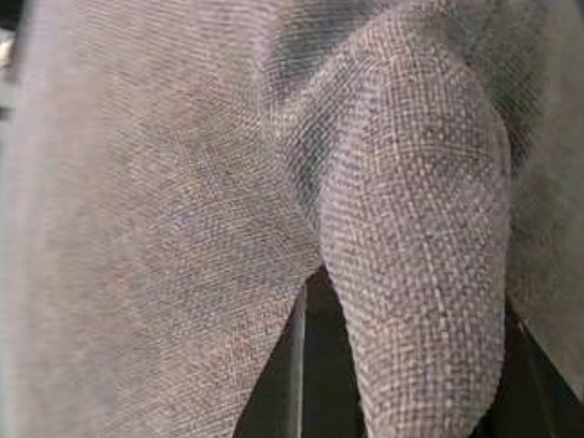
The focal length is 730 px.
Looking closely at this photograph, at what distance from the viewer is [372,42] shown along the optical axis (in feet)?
0.312

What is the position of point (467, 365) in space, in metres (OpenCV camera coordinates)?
(0.016, 0.014, 0.068)

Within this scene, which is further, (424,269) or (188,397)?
(188,397)

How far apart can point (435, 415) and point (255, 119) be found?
2.75 inches

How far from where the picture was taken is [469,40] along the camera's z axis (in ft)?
0.348

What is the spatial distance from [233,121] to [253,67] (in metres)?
0.011

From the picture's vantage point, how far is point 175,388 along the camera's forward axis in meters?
0.131

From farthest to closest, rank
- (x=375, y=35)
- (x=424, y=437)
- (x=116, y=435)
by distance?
(x=116, y=435)
(x=375, y=35)
(x=424, y=437)

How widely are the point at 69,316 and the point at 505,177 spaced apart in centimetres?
10.8

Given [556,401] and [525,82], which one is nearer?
[556,401]

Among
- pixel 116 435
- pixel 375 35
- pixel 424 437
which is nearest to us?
pixel 424 437

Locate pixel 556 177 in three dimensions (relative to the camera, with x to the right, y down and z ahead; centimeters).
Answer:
(4.4, -0.7, 11.8)

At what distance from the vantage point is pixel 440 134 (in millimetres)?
80

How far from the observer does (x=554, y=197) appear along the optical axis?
118mm

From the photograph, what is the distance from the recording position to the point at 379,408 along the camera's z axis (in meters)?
0.068

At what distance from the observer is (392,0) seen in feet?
0.364

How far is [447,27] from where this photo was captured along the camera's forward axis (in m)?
0.102

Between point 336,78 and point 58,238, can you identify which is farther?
point 58,238

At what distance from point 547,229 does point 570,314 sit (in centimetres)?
1.7

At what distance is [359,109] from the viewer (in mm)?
88

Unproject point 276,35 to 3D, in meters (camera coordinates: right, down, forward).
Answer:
(-0.002, -0.030, 0.118)

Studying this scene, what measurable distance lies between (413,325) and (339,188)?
2.0 cm

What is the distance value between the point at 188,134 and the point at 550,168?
0.065 metres
